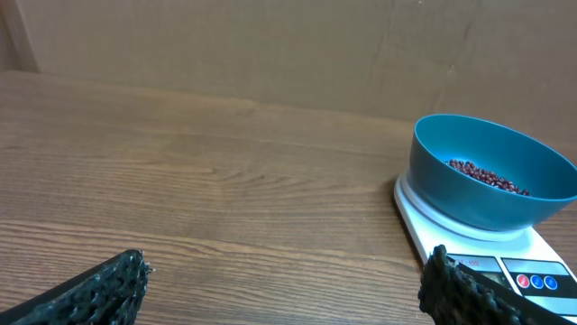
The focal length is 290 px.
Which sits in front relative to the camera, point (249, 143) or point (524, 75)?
point (249, 143)
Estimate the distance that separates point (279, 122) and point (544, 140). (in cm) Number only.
57.1
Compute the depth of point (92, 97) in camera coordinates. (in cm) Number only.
52.8
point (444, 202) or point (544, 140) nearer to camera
point (444, 202)
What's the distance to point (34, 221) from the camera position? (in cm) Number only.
29.0
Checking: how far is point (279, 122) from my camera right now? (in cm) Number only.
53.6
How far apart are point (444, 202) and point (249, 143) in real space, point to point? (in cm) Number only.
28.4
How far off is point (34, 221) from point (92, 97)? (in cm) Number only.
31.6
